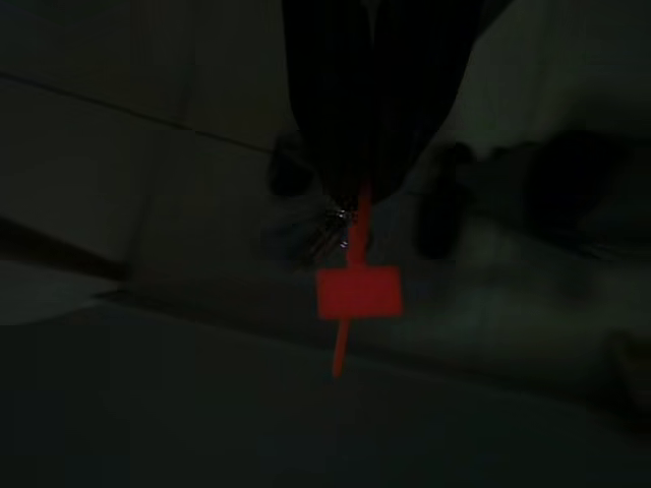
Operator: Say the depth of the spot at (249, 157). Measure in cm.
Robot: 65.7 centimetres
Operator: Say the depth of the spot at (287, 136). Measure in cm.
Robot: 65.1 centimetres
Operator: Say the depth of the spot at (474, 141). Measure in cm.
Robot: 65.0 centimetres
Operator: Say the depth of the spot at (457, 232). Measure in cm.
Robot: 65.6 centimetres
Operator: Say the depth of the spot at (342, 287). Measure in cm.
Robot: 11.5 centimetres
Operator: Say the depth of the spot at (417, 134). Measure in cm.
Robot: 7.9 centimetres
